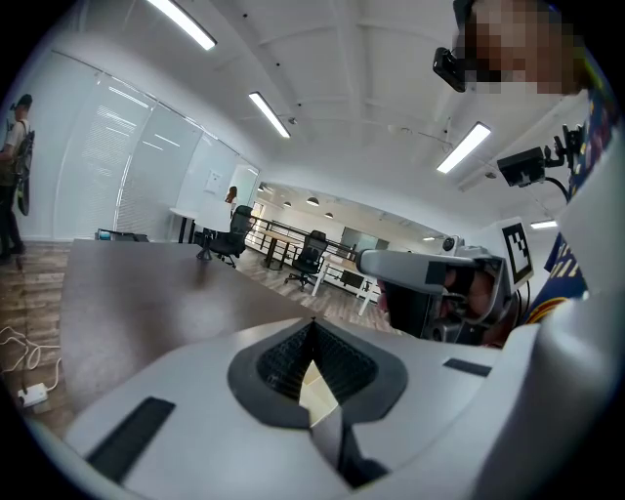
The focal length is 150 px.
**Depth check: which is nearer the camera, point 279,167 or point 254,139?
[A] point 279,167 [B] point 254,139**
[B]

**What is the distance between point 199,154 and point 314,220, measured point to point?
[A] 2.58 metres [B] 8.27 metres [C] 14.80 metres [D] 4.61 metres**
[D]

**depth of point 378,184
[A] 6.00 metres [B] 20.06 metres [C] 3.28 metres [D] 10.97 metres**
[C]

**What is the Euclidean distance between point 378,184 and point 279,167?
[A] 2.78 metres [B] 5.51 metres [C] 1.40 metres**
[A]

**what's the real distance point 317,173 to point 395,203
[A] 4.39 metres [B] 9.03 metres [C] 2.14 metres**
[C]

